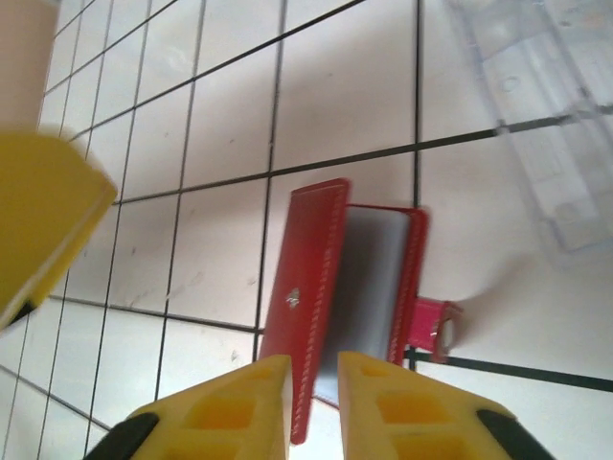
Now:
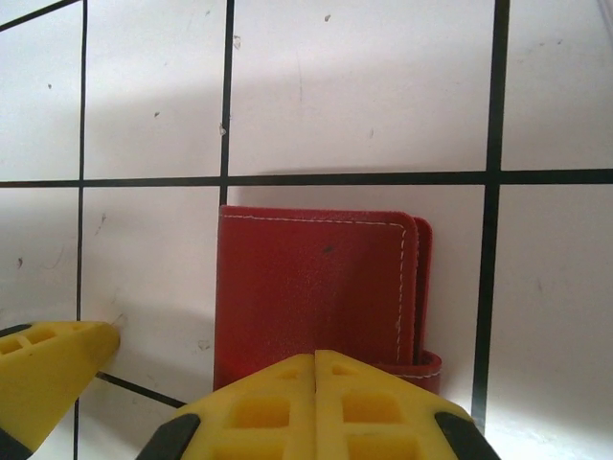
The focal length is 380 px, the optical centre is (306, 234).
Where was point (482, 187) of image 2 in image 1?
[413, 153]
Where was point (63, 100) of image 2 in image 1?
[174, 140]
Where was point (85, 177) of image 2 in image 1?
[183, 187]
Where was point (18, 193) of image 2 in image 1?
[137, 205]
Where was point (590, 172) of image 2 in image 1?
[467, 136]
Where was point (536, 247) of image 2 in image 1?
[442, 182]
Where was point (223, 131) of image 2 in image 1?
[271, 144]
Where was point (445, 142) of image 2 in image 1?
[393, 131]
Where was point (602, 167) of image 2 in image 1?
[473, 131]
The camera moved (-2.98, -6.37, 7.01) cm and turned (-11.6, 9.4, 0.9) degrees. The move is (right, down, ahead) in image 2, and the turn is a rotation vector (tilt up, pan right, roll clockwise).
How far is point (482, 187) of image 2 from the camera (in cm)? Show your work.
Match in image 1: (413, 153)
Lens distortion: small
Without the rotation = (413, 153) rotated by (11.6, -9.4, -0.9) degrees = (351, 71)
Shift in x = 351 - 482 = -131 px
Pixels from centre = 351 - 306 = 45 px
Depth = (focal length * move right - pixels from centre * move ahead) / shift = (380 * (-2.98) - 45 * 7.01) / (-131) = (-1132.4 - 315.45) / (-131) = -1447.85 / (-131) = 11.1 cm
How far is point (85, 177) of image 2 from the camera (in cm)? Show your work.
Match in image 1: (183, 187)
Lens distortion: small
Without the rotation = (183, 187) rotated by (11.6, -9.4, -0.9) degrees = (100, 102)
Shift in y = 102 - 177 = -75 px
Pixels from centre = 102 - 234 = -132 px
Depth = (focal length * move down - pixels from centre * move ahead) / shift = (380 * (-6.37) - (-132) * 7.01) / (-75) = (-2420.6 - (-925.32)) / (-75) = -1495.28 / (-75) = 19.9 cm
